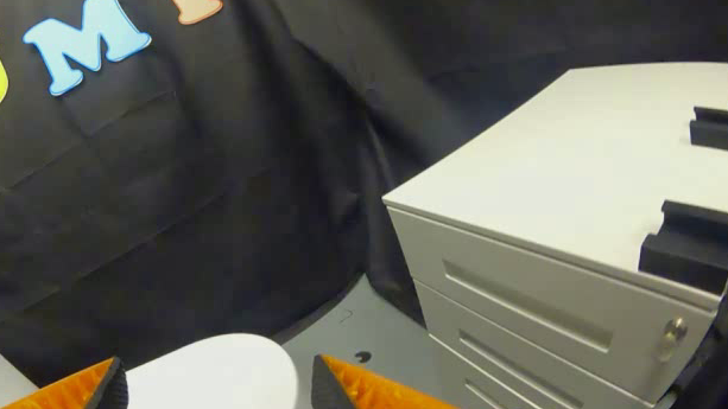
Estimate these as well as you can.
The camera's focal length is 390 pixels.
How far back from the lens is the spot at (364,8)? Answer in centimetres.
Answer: 91.9
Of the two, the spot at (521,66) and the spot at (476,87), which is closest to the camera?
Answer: spot at (521,66)
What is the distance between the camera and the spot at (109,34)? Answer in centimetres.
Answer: 89.9
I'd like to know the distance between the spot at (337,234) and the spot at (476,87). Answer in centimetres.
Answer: 66.1
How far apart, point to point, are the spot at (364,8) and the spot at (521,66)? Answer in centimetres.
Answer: 45.6
